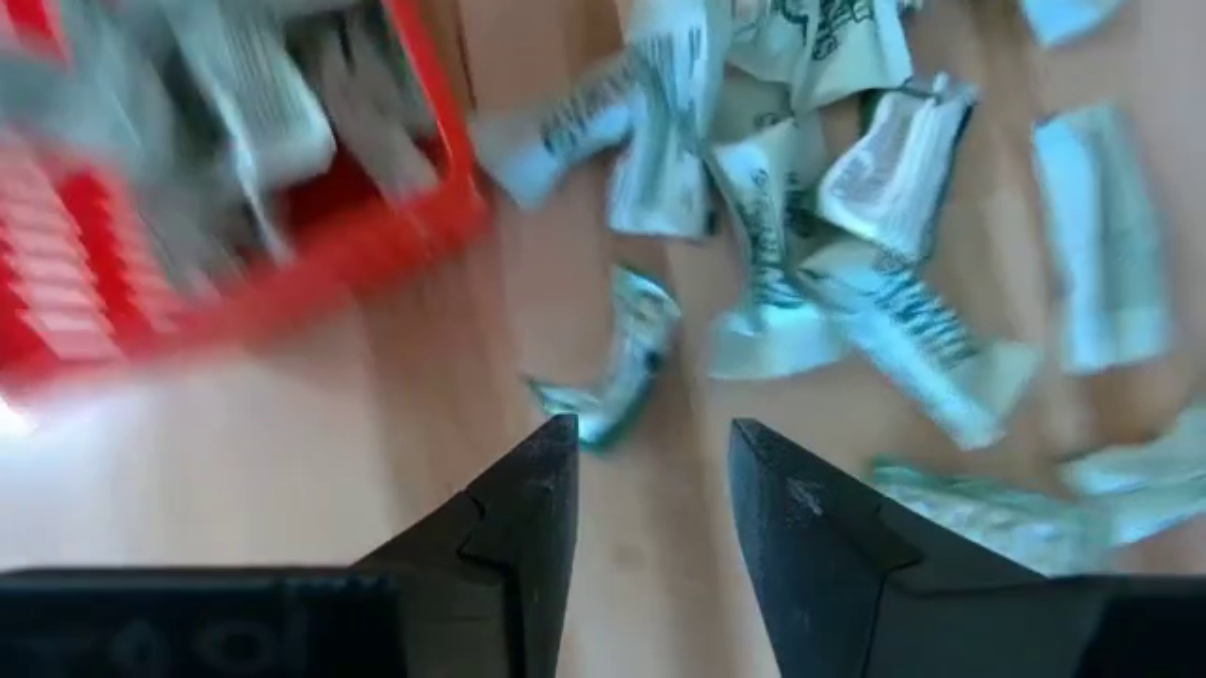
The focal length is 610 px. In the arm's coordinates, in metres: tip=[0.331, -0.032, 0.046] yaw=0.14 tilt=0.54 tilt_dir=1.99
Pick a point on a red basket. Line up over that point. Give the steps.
Red basket: pixel (95, 317)
Where the gripper would land: (679, 451)
Gap right in the picture ~ -0.137 m
Gap up in the picture ~ 0.032 m
Picture right, in the arm's axes = (cos(yaw), sin(yaw)) = (cos(0.14), sin(0.14)) = (0.990, 0.140)
Picture up, in the arm's axes = (-sin(yaw), cos(yaw)) = (-0.140, 0.990)
Move = gap right * picture right + gap up * picture up = -0.137 * (0.990, 0.140) + 0.032 * (-0.140, 0.990) = (-0.140, 0.012) m
New position = tip + move = (0.331, -0.032) + (-0.140, 0.012) = (0.191, -0.020) m
Length of the move = sqrt((-0.140)**2 + 0.012**2) = 0.141 m
Lined up before the move (within 0.02 m)? 0.141 >= 0.02, so no
